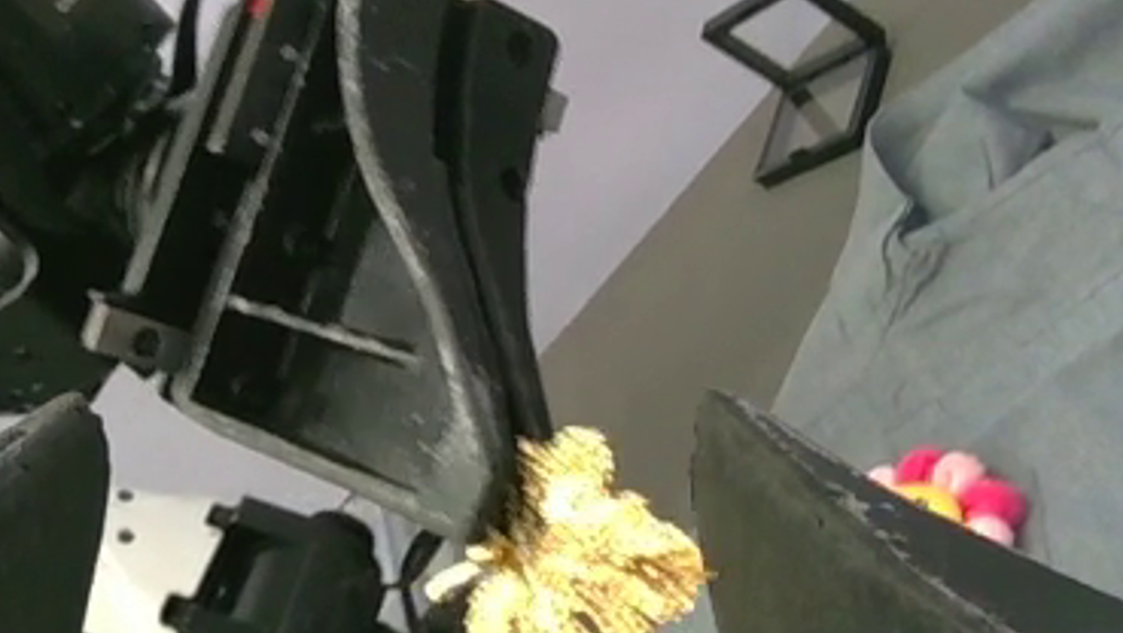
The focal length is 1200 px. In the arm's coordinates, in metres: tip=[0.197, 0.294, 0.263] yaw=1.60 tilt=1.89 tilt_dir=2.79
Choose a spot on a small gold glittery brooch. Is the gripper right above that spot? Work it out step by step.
Small gold glittery brooch: at (573, 591)
Going straight down, the gripper lands at: (609, 579)
Gap right in the image: about -0.006 m
Gap up in the image: about 0.003 m
Image right, in the arm's axes = (cos(yaw), sin(yaw)) = (cos(1.60), sin(1.60)) = (-0.029, 1.000)
Image up, in the arm's axes = (-sin(yaw), cos(yaw)) = (-1.000, -0.029)
Move = gap right * image right + gap up * image up = -0.006 * (-0.029, 1.000) + 0.003 * (-1.000, -0.029) = (-0.003, -0.006) m
Goal = tip + move = (0.197, 0.294) + (-0.003, -0.006) = (0.194, 0.288) m
Distance to move = sqrt((-0.003)^2 + (-0.006)^2) = 0.007 m
Lined up (within 0.02 m)? 0.007 < 0.02, so yes
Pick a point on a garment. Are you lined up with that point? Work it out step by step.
Garment: at (1121, 266)
Going straight down, the gripper lands at: (609, 579)
Gap right in the image: about 0.103 m
Gap up in the image: about 0.239 m
Image right, in the arm's axes = (cos(yaw), sin(yaw)) = (cos(1.60), sin(1.60)) = (-0.029, 1.000)
Image up, in the arm's axes = (-sin(yaw), cos(yaw)) = (-1.000, -0.029)
Move = gap right * image right + gap up * image up = 0.103 * (-0.029, 1.000) + 0.239 * (-1.000, -0.029) = (-0.242, 0.096) m
Goal = tip + move = (0.197, 0.294) + (-0.242, 0.096) = (-0.045, 0.390) m
Distance to move = sqrt((-0.242)^2 + 0.096^2) = 0.260 m
Lined up (within 0.02 m)? 0.260 >= 0.02, so no
